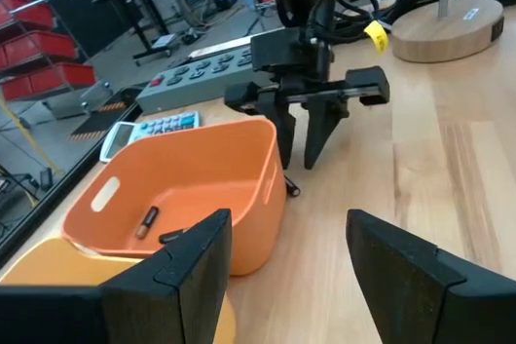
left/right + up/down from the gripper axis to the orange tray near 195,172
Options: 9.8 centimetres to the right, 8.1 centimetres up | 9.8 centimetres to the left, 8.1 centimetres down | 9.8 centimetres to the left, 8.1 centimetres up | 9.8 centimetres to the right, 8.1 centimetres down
9.8 centimetres to the left, 8.1 centimetres down

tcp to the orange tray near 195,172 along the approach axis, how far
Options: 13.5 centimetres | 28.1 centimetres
28.1 centimetres

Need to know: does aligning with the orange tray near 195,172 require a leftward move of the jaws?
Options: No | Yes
Yes

